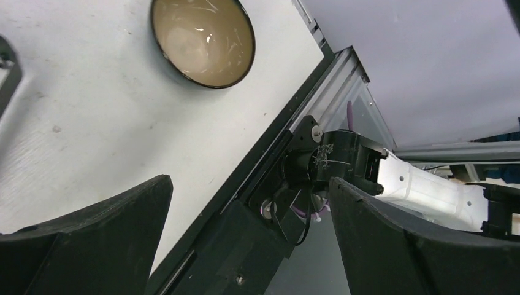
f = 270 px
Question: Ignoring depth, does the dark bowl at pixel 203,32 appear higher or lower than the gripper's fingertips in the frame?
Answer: Higher

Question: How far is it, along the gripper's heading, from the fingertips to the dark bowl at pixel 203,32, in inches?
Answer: 9.4 inches

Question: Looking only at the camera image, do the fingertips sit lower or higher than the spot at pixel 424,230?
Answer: Higher

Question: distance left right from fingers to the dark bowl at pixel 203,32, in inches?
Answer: Left 2.6 inches

